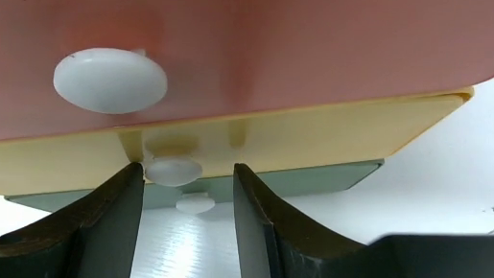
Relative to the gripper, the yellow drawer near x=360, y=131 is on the right.
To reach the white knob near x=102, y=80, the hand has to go left.
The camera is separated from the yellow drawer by 12.7 centimetres.
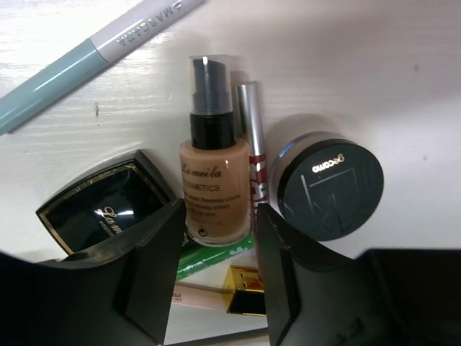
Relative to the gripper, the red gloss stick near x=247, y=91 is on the right.
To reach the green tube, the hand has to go left.
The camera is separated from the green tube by 17.4 centimetres.
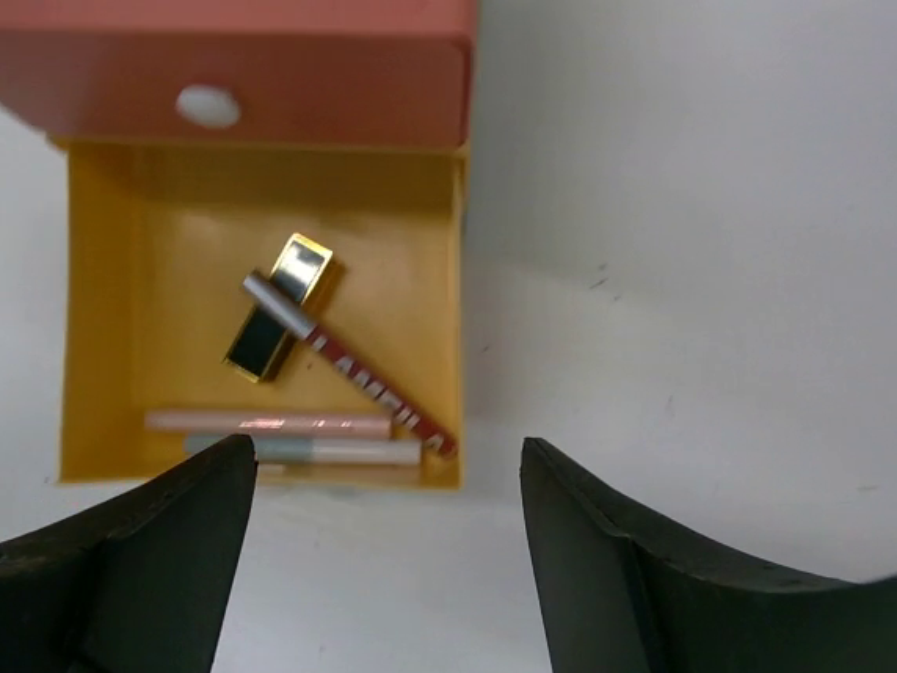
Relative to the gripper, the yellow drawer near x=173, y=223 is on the left.
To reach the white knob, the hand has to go left.
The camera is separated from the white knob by 21.8 centimetres.
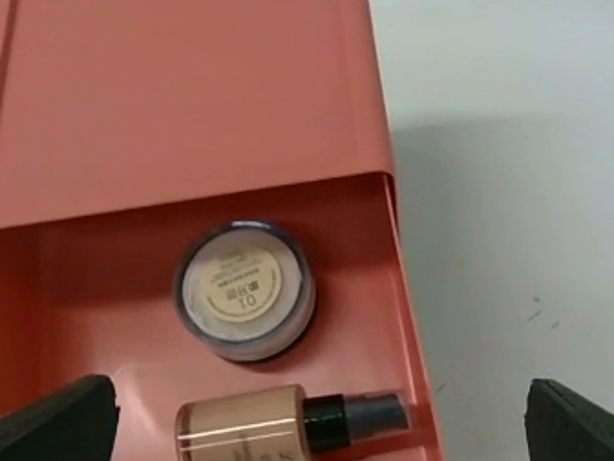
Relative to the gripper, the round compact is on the left.
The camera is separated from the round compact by 31.6 centimetres.
